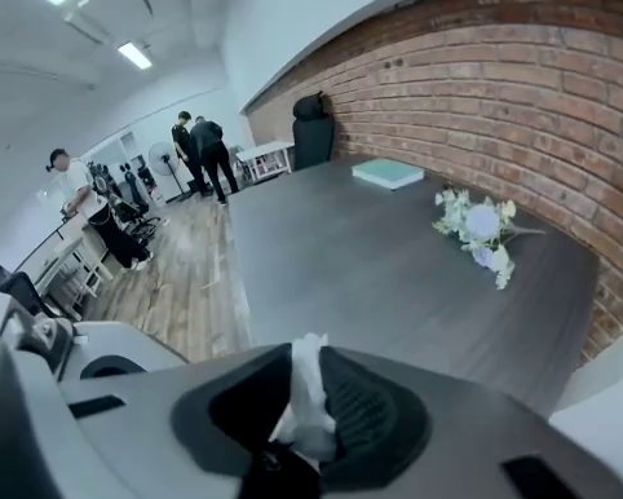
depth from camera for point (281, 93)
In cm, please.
It's 170.3 centimeters away.

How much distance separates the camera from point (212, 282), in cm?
160.7 centimeters, roughly.

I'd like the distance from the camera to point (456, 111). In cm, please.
I'd estimate 48.8 centimeters.

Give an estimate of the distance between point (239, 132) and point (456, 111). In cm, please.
About 466.5 centimeters.

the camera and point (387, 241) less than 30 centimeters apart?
no

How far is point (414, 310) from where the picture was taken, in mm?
About 288 millimeters from the camera.

